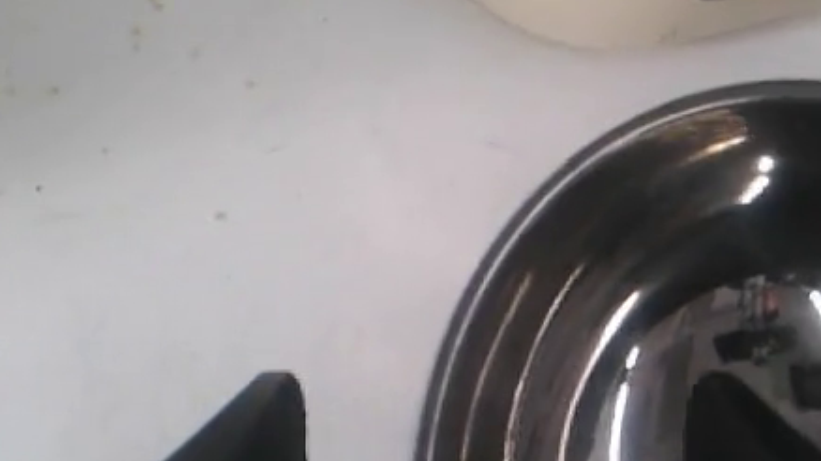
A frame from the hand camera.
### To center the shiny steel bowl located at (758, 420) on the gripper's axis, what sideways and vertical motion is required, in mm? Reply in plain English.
For the TCP to aim directly at the shiny steel bowl, the required in-plane correction is 28 millimetres right and 12 millimetres up.

